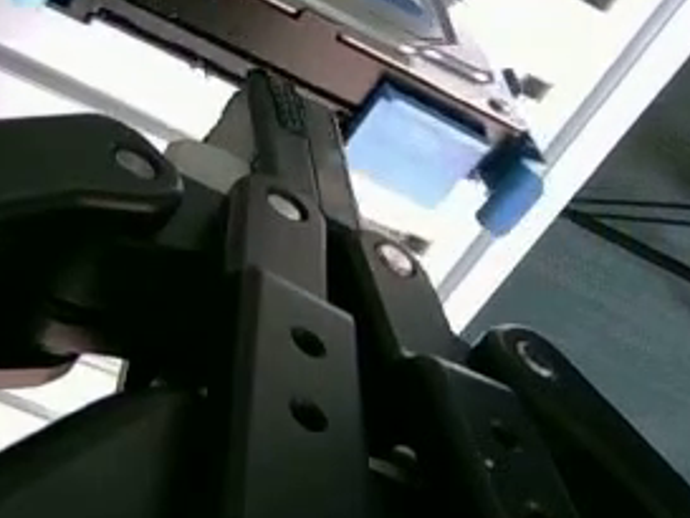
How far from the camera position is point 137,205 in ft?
0.35

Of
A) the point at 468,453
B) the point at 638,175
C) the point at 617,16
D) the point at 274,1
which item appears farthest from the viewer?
the point at 638,175

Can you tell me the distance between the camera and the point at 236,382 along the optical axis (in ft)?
0.28

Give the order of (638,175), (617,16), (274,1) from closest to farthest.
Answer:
(274,1) → (617,16) → (638,175)

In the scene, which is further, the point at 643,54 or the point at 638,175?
the point at 638,175

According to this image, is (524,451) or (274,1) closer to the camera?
(524,451)

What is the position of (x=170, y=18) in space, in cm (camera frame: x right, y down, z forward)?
(-3.4, -4.7, 19.1)

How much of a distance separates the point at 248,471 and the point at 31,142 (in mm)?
48

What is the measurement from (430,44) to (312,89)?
30mm

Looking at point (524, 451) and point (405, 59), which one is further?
point (405, 59)

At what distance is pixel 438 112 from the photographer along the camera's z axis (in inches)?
8.11

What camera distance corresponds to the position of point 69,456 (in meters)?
0.08

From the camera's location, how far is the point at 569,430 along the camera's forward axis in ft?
0.36

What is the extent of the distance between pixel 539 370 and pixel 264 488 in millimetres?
53

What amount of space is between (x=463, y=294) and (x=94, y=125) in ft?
1.09

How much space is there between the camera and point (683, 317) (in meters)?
1.55

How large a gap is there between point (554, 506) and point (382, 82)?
12.7 centimetres

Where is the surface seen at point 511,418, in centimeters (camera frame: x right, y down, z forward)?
(1.6, 1.5, 10.0)

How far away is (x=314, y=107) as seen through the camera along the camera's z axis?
0.16 metres

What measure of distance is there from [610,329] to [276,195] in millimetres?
1490

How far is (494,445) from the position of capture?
94 mm

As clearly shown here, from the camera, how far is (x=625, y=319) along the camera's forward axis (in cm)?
154.6

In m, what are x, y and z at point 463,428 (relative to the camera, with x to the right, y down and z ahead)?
(0.010, 0.015, 0.094)
